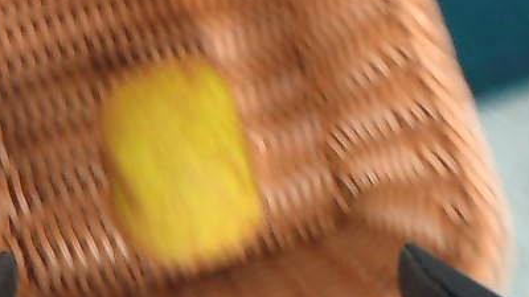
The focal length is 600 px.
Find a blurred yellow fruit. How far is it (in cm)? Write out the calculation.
Location: (180, 164)
Edge pixels: (109, 183), (248, 149)
Span in pixels = sqrt((248 - 109)**2 + (183 - 149)**2) = 143 px
Real span ~ 4.7 cm
Distance from the camera = focal length * real span / span in pixels = 600 * 4.7 / 143 = 19.7 cm
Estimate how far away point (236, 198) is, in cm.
19.5
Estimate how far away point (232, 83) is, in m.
0.248
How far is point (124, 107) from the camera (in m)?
0.193
